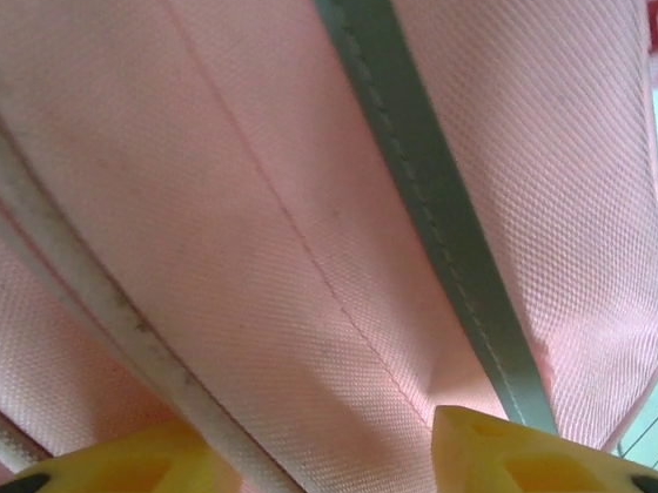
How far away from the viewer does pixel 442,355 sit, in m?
approximately 0.103 meters

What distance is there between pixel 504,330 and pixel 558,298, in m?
approximately 0.016 meters

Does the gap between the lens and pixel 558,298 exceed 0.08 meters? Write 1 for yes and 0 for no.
1

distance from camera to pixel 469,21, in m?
approximately 0.081 meters

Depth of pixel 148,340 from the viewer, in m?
approximately 0.071 meters

